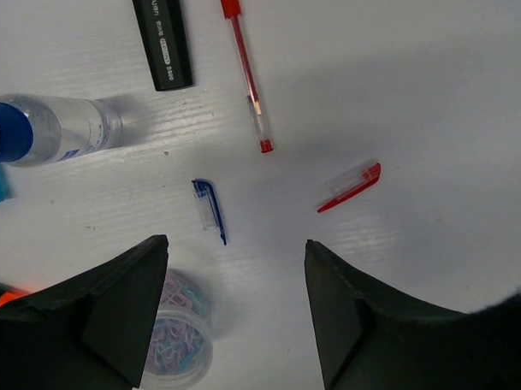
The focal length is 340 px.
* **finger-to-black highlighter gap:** 12.8 centimetres
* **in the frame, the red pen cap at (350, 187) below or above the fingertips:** above
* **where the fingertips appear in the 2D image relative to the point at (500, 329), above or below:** above
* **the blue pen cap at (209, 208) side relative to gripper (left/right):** left
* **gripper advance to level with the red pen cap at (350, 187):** 7.8 centimetres
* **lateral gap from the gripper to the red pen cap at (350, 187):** 7.7 centimetres right
